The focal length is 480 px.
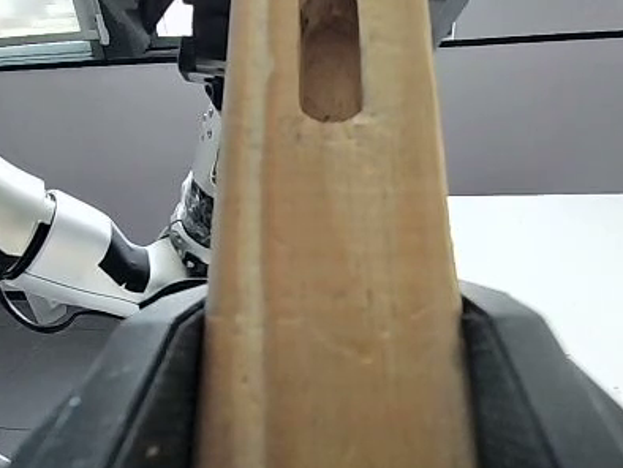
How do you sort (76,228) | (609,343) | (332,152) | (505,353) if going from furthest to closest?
(609,343), (76,228), (332,152), (505,353)

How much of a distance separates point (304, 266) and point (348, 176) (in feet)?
0.059

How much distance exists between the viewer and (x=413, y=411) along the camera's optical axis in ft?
0.222

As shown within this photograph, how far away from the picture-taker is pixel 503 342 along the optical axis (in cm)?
6.4

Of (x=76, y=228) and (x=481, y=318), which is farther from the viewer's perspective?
(x=76, y=228)

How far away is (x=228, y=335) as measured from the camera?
75mm

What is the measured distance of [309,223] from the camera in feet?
0.268

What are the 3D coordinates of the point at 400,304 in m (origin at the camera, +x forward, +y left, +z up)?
(0.075, -0.014, -0.011)

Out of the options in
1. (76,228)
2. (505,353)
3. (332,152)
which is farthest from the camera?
(76,228)

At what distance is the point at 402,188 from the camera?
83 millimetres

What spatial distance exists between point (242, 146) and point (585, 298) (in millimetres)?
600

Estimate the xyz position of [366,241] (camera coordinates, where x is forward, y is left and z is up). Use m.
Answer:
(0.079, -0.009, -0.001)

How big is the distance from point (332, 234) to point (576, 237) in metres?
0.740

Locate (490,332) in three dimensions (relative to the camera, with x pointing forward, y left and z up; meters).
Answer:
(0.066, -0.026, -0.014)

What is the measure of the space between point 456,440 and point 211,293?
4.4 cm

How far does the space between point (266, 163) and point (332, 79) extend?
0.025 metres

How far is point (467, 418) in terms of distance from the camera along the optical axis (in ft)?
0.218

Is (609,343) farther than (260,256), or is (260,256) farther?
(609,343)

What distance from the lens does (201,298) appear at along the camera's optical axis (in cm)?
8.5

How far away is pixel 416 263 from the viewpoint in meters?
0.077

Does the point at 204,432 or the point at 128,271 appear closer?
the point at 204,432

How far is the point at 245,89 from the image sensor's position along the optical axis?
9.2 centimetres

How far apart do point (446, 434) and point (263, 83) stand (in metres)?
0.068
